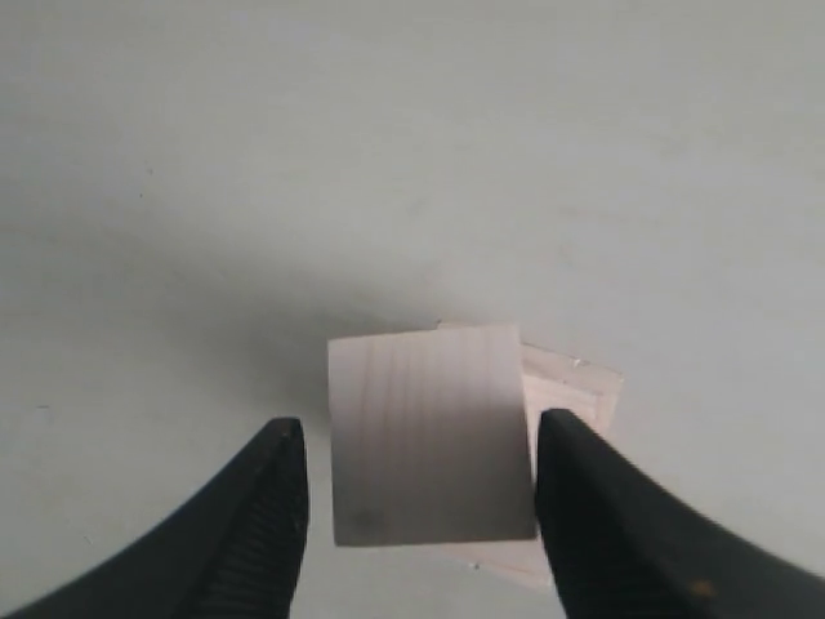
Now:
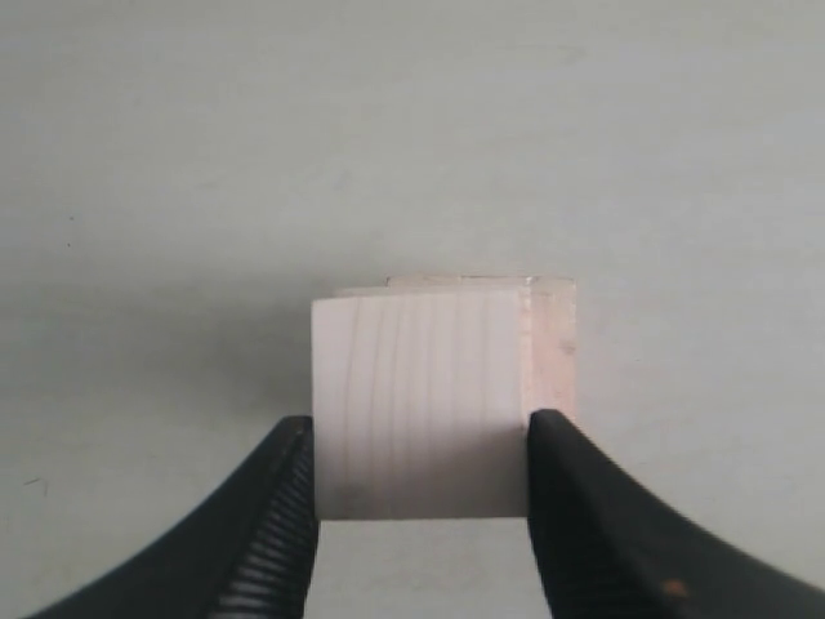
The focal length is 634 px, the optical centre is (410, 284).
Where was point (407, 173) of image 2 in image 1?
[480, 216]
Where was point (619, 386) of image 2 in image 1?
hidden
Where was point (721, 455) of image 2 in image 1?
hidden
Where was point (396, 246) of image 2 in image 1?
[450, 284]
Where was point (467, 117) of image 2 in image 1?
[553, 179]
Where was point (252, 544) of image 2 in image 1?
on the gripper
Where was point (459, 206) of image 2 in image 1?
[522, 263]
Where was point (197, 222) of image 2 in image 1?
[267, 206]
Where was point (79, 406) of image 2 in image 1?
[106, 349]
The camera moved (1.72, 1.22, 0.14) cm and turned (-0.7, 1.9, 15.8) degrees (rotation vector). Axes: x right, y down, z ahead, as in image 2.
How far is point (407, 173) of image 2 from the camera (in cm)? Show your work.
Match in image 1: (480, 216)
Lens distortion: small
Without the rotation = (480, 216) rotated by (0.7, -1.9, -15.8) degrees = (437, 195)
Disparity in x = 437 - 407 = 30 px
Pixels from centre = 437 - 410 = 27 px
Depth = (focal length * move right - pixels from centre * move ahead) / disparity = (634 * 1.72 - 27 * 0.14) / 30 = (1090.48 - 3.78) / 30 = 1086.7 / 30 = 36.2 cm
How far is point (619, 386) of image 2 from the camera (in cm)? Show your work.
Match in image 1: hidden, so can't triangulate
Depth ~ 32.7 cm
